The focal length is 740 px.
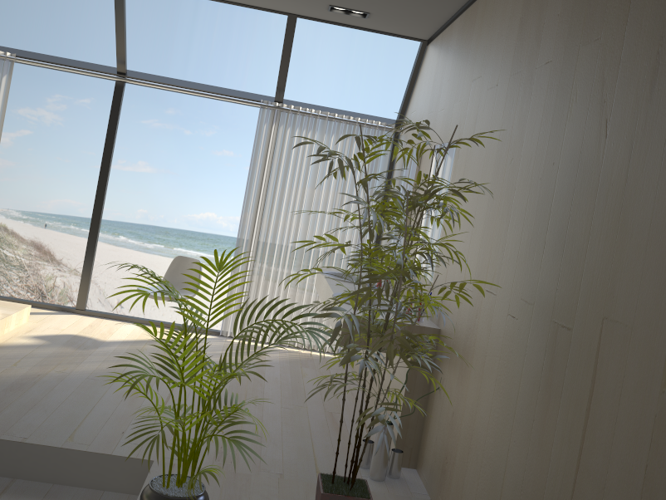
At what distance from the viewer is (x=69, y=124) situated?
15.6m

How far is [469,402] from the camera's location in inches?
131

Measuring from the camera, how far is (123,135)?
16.1 meters

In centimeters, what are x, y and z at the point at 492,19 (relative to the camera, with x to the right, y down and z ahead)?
(88, -127, 397)

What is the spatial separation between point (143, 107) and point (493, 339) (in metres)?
14.3

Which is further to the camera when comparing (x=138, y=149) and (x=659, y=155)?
(x=138, y=149)

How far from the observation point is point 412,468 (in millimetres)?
4083

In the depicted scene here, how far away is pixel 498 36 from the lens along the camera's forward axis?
3.78 meters

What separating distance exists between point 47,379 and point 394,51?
13253mm

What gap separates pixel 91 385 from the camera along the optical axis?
4.53m

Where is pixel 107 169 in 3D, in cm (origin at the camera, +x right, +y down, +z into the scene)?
(-195, -70, 635)

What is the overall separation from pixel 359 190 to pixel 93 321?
2521mm

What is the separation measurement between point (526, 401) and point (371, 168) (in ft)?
13.0

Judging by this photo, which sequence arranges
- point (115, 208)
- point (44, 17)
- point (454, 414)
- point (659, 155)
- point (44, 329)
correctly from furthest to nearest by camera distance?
point (115, 208)
point (44, 17)
point (44, 329)
point (454, 414)
point (659, 155)

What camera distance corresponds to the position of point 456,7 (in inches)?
187

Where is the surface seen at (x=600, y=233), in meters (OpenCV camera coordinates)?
(0.83, -0.05, 2.28)

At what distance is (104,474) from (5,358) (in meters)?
1.63

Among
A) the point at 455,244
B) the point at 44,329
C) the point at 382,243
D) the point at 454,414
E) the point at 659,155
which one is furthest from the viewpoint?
the point at 382,243

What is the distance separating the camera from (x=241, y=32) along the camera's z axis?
16326 mm

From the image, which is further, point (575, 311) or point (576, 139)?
point (576, 139)

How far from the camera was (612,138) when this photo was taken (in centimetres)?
229

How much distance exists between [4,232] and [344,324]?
13317 millimetres

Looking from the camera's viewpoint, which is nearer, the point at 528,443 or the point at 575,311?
the point at 575,311
